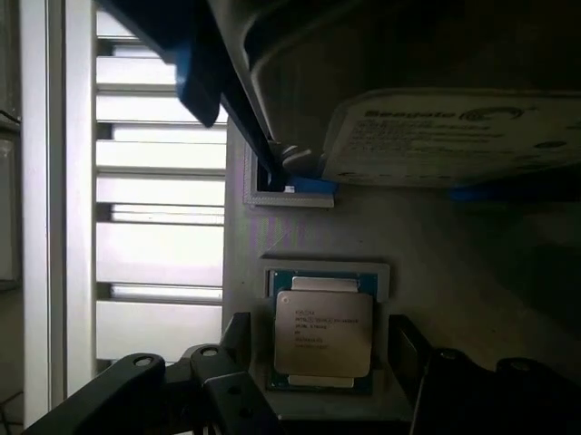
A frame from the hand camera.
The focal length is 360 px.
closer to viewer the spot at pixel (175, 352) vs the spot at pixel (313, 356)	spot at pixel (313, 356)
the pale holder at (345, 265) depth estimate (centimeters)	15.7
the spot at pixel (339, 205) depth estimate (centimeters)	16.5
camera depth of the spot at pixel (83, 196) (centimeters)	17.6
